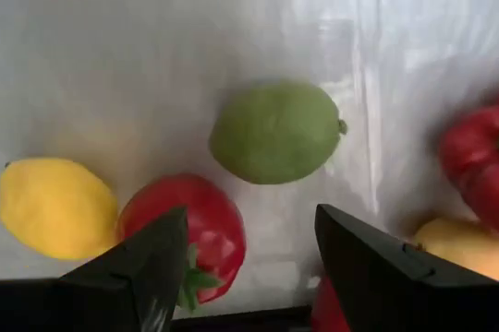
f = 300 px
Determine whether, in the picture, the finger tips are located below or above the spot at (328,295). above
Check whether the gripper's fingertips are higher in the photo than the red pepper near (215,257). yes
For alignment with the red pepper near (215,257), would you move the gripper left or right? left
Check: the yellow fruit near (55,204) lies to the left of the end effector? yes
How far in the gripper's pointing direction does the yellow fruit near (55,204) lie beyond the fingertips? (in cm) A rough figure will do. 4 centimeters
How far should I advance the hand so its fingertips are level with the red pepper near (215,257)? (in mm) 21 millimeters
